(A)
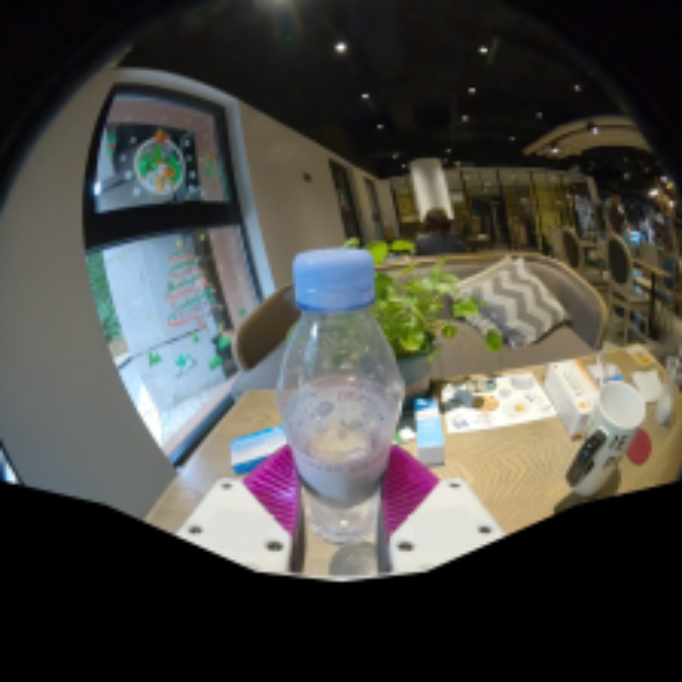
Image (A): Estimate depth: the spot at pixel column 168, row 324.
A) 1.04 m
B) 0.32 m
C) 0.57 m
A
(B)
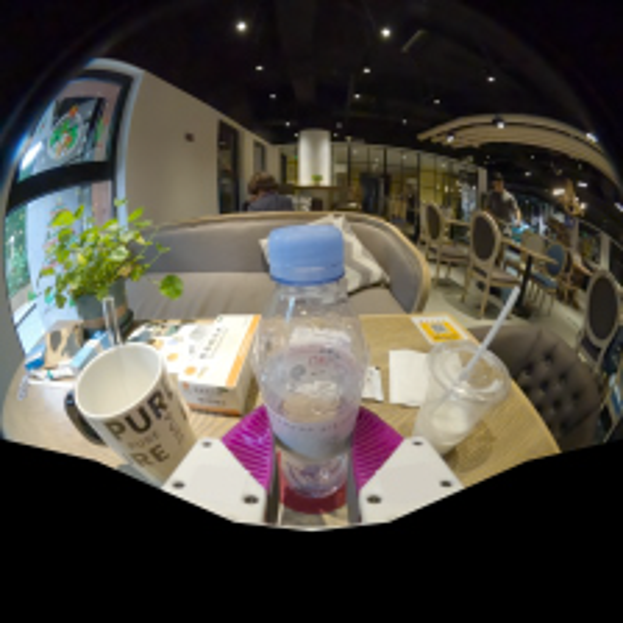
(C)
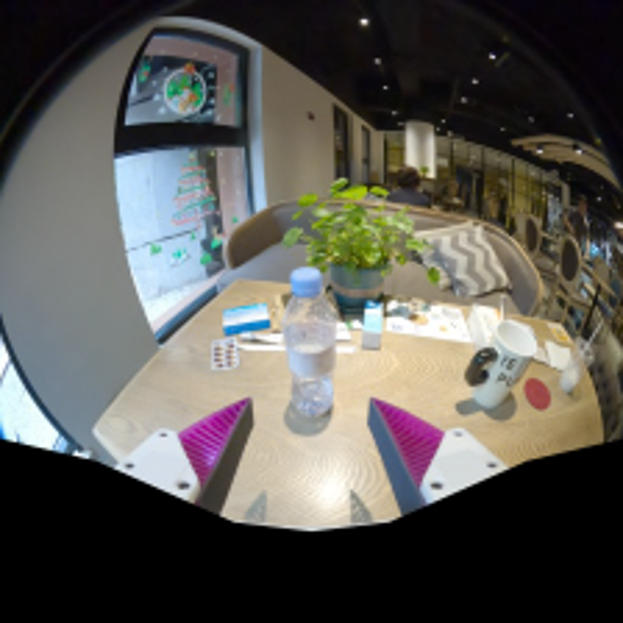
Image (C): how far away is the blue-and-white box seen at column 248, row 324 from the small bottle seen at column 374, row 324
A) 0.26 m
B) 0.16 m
A
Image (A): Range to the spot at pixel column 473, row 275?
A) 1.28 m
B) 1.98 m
A
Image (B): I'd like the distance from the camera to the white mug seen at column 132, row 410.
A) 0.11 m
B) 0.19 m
A
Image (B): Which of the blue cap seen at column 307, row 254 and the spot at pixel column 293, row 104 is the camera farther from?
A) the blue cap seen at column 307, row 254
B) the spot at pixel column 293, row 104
B
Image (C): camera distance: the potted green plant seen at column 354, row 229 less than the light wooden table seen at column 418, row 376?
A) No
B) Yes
A
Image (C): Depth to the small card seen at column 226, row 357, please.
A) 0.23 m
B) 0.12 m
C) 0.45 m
C
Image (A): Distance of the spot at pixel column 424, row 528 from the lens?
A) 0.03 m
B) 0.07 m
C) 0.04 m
B
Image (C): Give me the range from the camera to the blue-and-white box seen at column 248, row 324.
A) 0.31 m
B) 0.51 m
B
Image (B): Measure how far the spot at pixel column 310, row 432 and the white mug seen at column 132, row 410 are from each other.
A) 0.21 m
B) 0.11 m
B
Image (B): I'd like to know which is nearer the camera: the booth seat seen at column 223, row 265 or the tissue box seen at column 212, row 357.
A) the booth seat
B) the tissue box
B
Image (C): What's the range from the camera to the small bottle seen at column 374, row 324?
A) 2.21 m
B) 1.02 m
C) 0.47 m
C
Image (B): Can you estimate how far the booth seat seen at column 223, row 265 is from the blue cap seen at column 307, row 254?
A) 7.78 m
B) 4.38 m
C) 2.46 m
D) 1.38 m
D
